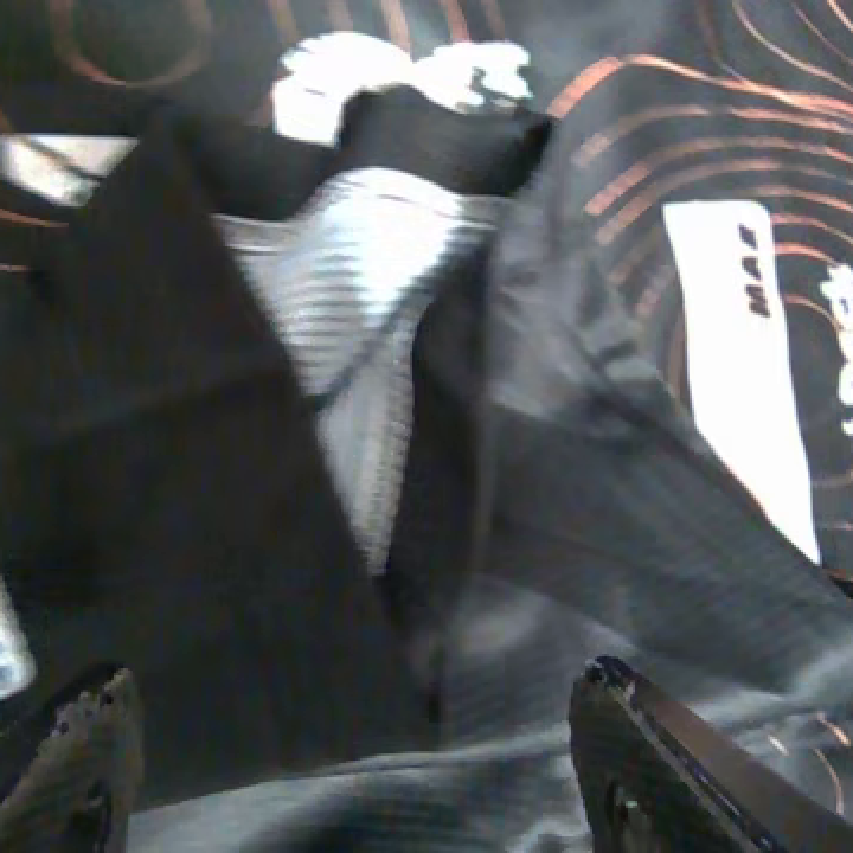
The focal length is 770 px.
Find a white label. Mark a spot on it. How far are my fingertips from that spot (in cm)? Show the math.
Where the fingertips would meet: pixel (350, 700), depth ≈ 9.5 cm
White label: pixel (719, 228), depth ≈ 16.3 cm
Forward = object depth − fingertip depth = 16.3 − 9.5 = 6.8 cm
Right of the fingertips ≈ 7.8 cm
Down from the fingertips ≈ -7.6 cm
Straight-line distance = √(forward² + right² + down²) = √(6.8² + 7.8² + (-7.6)²) = 12.8 cm
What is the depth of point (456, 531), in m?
0.140
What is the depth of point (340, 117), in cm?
14.0
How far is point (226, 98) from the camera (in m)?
0.134
